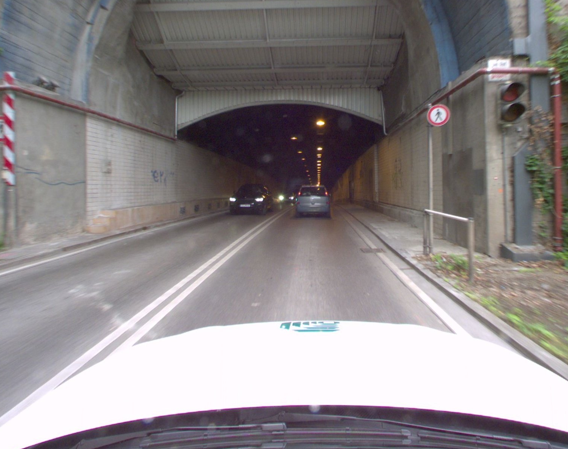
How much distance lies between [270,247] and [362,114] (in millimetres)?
9751

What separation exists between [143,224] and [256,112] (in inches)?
319

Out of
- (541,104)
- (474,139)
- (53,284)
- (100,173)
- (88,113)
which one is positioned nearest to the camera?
(53,284)

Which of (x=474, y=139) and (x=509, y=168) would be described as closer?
(x=509, y=168)

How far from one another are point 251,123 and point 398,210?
1082 centimetres

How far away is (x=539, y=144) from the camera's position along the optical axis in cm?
646

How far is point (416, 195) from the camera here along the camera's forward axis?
474 inches

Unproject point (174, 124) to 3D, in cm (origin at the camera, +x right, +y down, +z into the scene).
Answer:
(-511, -462, 1692)

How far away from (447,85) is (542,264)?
4.49 meters

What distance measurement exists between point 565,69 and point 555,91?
0.43 meters

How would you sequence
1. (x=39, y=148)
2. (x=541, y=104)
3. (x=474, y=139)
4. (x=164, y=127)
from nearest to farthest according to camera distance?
(x=541, y=104) < (x=474, y=139) < (x=39, y=148) < (x=164, y=127)

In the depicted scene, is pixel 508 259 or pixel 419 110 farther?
pixel 419 110

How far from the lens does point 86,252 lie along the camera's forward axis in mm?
8673

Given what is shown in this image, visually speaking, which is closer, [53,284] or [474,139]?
[53,284]

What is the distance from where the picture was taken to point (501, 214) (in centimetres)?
690

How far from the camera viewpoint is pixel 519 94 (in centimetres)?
630

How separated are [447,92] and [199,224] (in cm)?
992

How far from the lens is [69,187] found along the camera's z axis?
402 inches

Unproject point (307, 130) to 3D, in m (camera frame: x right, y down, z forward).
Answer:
(1.61, -6.36, 24.53)

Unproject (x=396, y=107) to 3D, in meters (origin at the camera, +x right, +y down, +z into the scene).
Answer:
(4.54, -4.64, 14.05)

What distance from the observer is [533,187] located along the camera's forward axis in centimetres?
670

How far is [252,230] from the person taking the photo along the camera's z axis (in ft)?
40.4

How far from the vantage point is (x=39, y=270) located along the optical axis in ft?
22.9
